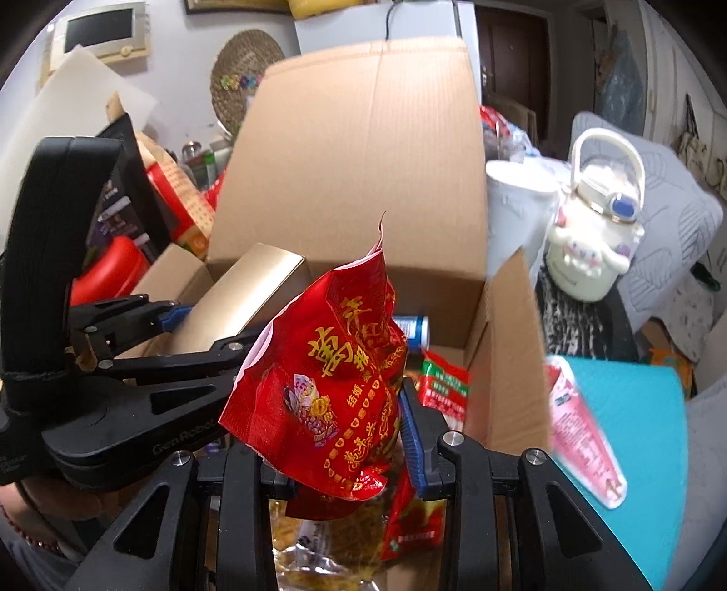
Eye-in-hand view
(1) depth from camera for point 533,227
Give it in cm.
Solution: About 22.0 centimeters.
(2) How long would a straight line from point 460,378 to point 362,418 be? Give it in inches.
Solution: That's roughly 4.7 inches.
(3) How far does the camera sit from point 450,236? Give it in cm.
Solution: Its depth is about 17.1 centimeters.
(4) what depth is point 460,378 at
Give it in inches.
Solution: Close to 7.2 inches.
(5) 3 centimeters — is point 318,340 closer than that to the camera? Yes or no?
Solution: no
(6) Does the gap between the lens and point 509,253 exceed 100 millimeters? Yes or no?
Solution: yes
